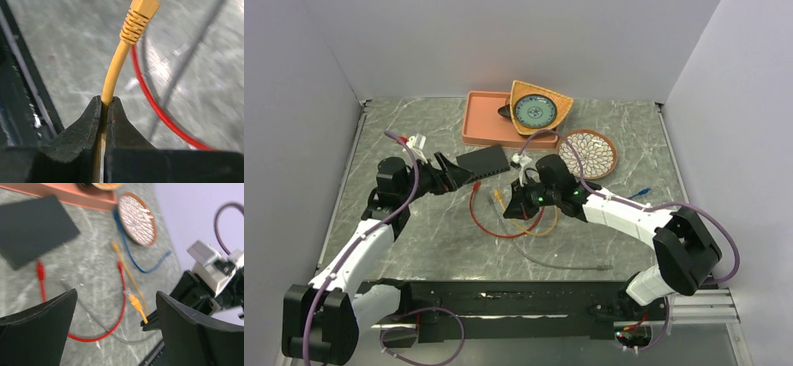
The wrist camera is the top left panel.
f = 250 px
Please determine how far apart pixel column 93, row 63 and pixel column 4, row 173 are.
[1] 21.2in [2] 10.5in
[2] 10.5in
So how far away from us is pixel column 103, row 58 in this picture?
[1] 24.3in [2] 16.6in [3] 7.7in [4] 11.3in
[4] 11.3in
Compute the depth of pixel column 93, row 63 in camera coordinates.
[1] 33.1in [2] 19.6in [3] 11.6in
[3] 11.6in
